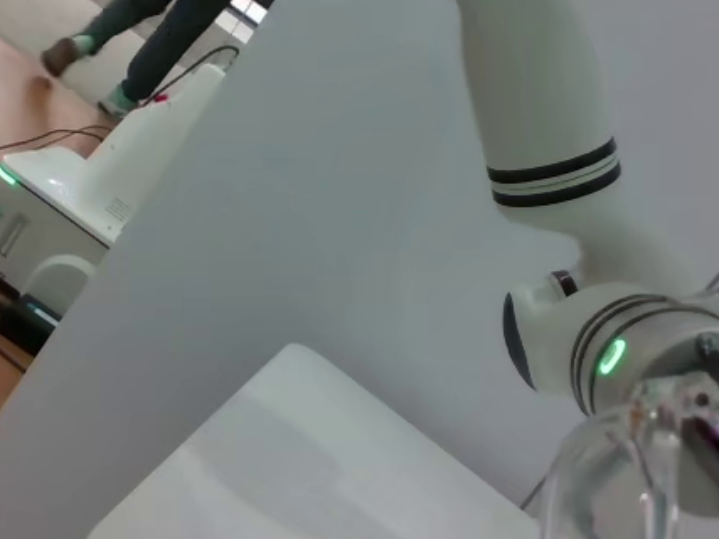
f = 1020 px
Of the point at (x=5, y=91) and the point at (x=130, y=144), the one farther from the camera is the point at (x=5, y=91).
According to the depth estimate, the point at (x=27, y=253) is 1.858 metres from the camera.
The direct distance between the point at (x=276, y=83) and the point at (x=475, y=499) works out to 0.332 metres.
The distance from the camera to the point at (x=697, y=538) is 0.755 metres.
